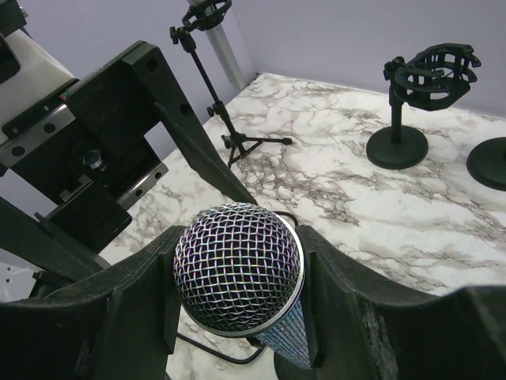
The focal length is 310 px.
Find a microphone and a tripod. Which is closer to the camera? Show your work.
Microphone: pixel (239, 256), depth ≈ 9.9 cm
Tripod: pixel (209, 15), depth ≈ 54.0 cm
Compare the depths: 9.9 < 54.0
Closer to the camera: microphone
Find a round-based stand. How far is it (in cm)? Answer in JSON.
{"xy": [487, 157], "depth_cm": 50.8}
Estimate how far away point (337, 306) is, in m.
0.08
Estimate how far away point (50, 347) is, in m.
0.05
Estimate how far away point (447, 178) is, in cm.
52.4
